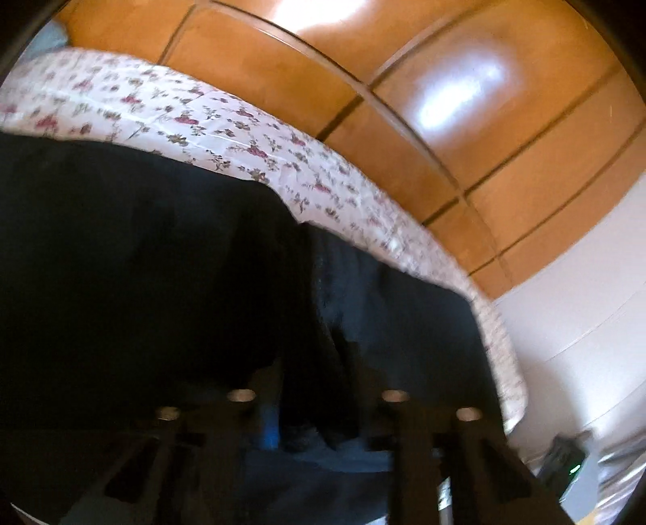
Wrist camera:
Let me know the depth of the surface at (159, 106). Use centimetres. 20.2
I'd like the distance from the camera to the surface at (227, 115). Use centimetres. 28.0
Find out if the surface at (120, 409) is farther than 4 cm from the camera yes
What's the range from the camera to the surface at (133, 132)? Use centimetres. 16.0
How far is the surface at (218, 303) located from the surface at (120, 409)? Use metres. 0.078
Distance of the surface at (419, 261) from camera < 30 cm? no
